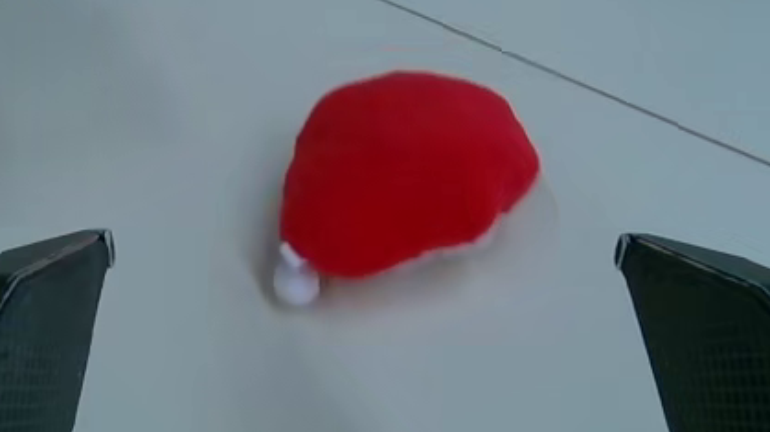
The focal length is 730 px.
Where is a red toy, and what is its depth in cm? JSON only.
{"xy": [403, 171], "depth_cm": 17.4}
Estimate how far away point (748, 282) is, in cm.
7.3
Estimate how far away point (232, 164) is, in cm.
22.5
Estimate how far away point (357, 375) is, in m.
0.18
